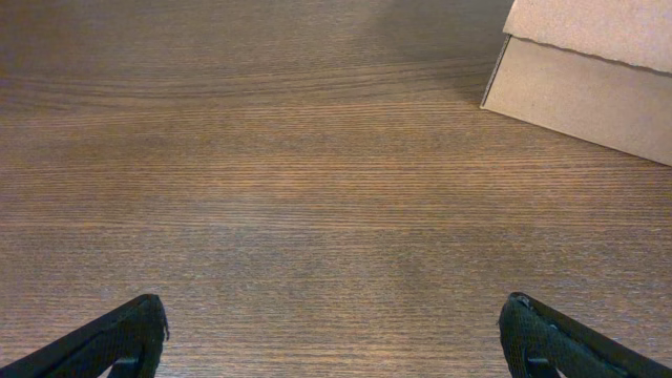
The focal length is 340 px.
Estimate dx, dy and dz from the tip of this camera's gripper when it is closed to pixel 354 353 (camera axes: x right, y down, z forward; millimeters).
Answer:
(9, 47, 73)

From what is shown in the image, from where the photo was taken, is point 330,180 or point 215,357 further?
point 330,180

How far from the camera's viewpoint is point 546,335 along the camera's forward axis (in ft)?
0.248

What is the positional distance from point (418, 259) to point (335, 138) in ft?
0.318

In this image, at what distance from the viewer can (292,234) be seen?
0.661ft

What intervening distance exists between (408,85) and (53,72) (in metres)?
0.307

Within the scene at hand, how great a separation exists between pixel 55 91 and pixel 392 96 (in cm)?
28.0

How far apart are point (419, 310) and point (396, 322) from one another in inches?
0.54

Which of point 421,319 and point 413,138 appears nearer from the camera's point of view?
point 421,319

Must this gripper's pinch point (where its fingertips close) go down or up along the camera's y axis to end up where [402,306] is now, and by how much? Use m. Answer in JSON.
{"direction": "down", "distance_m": 0.026}

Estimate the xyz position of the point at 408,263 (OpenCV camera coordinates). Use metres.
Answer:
(0.039, 0.040, 0.187)

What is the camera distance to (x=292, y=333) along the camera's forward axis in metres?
0.176

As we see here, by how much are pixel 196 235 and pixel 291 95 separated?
0.121 meters

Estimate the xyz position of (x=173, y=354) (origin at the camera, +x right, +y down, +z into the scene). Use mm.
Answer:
(-86, 86, 177)

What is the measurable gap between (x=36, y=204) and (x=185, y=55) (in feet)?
0.516

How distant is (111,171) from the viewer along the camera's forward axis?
0.238 metres

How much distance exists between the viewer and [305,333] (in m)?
0.175

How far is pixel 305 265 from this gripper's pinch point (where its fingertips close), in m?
0.099

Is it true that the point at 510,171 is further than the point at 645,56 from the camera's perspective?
Yes

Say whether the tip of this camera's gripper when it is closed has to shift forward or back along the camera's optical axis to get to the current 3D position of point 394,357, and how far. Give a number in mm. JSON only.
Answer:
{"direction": "forward", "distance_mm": 70}

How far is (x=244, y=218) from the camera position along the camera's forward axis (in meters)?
0.210

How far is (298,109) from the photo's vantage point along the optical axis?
246 millimetres

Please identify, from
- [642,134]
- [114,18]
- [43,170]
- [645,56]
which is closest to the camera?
[645,56]

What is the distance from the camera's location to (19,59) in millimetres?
310

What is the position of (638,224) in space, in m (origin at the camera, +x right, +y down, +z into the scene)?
(0.163, 0.018, 0.183)

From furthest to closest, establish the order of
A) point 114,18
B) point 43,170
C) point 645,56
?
point 114,18 > point 43,170 > point 645,56

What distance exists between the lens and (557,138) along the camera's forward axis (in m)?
0.213
